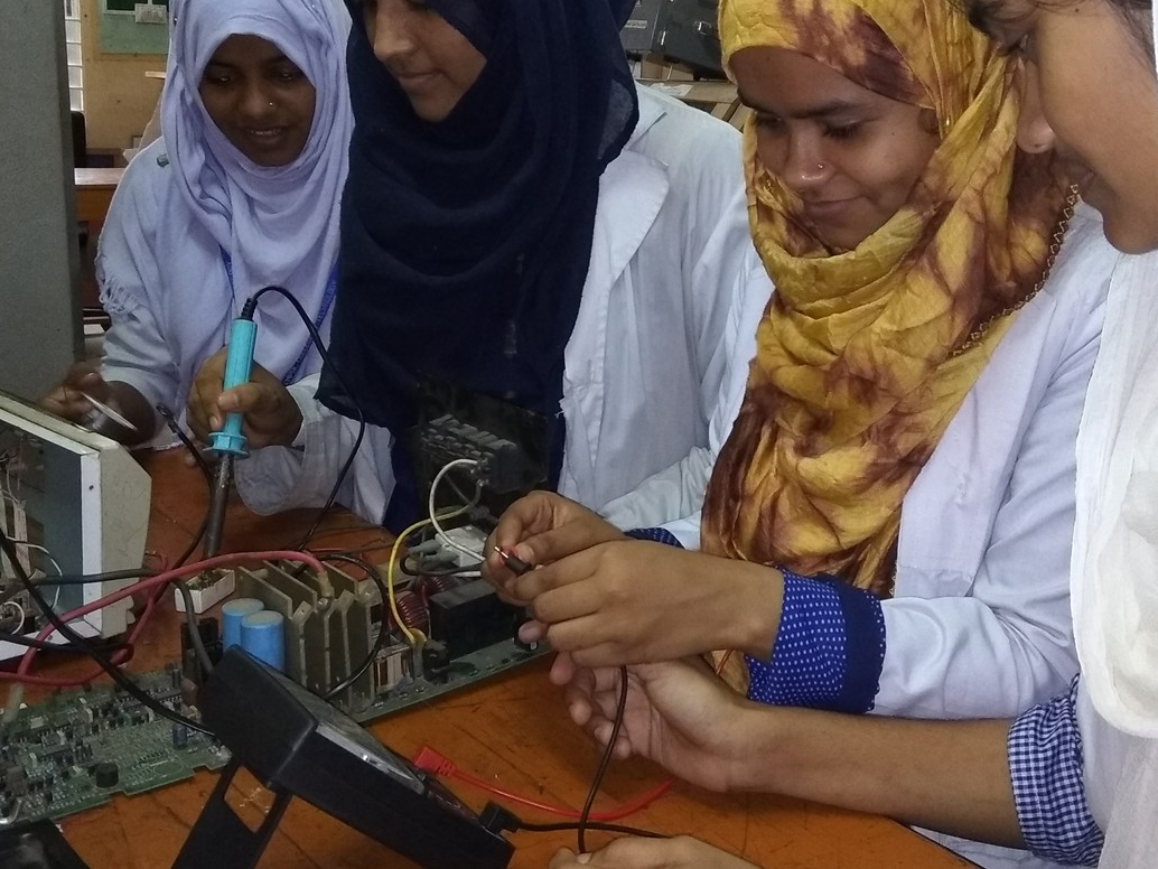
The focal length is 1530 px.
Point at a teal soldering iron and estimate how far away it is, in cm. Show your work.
Pixel: (231, 424)
Edges: (212, 556), (249, 299)
Apparent span = sqrt((249 - 212)^2 + (556 - 299)^2) = 260 px
True span: about 20.0 cm
Distance = focal length * true span / apparent span = 1530 * 20.0 / 260 = 117.7 cm
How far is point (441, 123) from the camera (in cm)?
137.6
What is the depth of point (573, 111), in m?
1.276
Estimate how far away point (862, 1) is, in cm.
100.9
